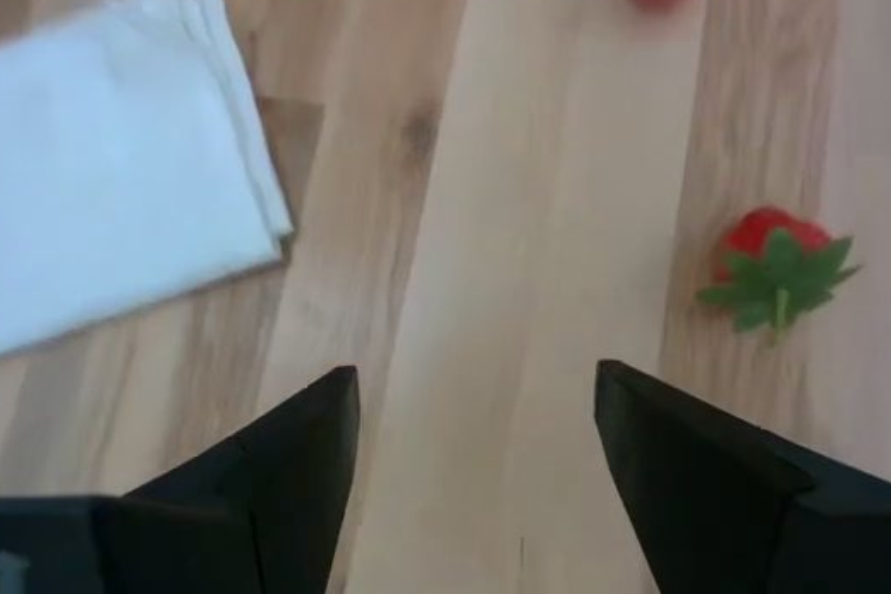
In a per-half count of items, which half's total, right or left, does the white cloth at (x=40, y=182) add to? Format: JSON Answer: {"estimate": "left"}
Would a small move of the gripper to the camera's right take it farther from the strawberry at (x=773, y=260)? Format: JSON Answer: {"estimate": "no"}
